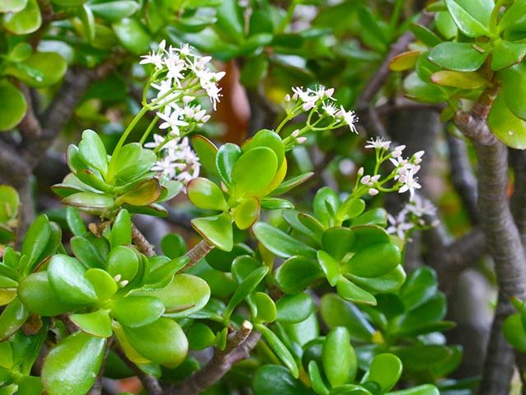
With the gripper opened to 2.3 cm, will the white flower cluster at x=181, y=87 fit between the fingers?
Answer: no
Find the true width of the fleshy green leaf at x=159, y=341.
Answer: 2.5 cm
I'm curious how wide the glossy leaf at x=182, y=295 is.
Answer: 2.4 cm
Can you estimate how wide the thin green stem at x=124, y=140 actually is?
Answer: 0.3 cm
